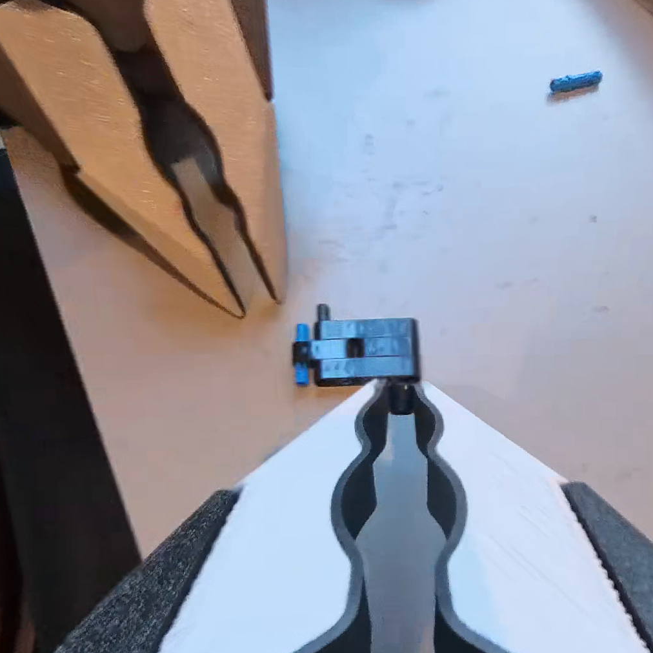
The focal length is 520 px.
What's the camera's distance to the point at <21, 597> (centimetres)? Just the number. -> 25.2
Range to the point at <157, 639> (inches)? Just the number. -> 2.6
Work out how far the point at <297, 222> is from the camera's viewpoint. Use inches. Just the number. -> 9.3
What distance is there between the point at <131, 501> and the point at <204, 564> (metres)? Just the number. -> 0.118
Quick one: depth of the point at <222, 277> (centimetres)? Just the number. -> 20.0
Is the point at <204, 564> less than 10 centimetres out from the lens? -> Yep
